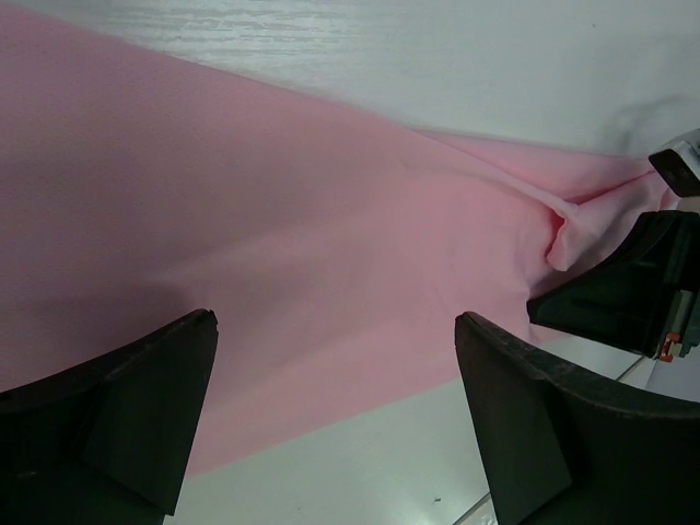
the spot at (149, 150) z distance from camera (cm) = 12.9
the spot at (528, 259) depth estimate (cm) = 30.1
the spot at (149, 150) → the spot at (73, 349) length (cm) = 7.0
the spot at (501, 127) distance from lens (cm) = 23.1
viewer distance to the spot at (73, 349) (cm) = 13.9
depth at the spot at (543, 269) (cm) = 32.0
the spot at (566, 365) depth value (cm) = 9.4
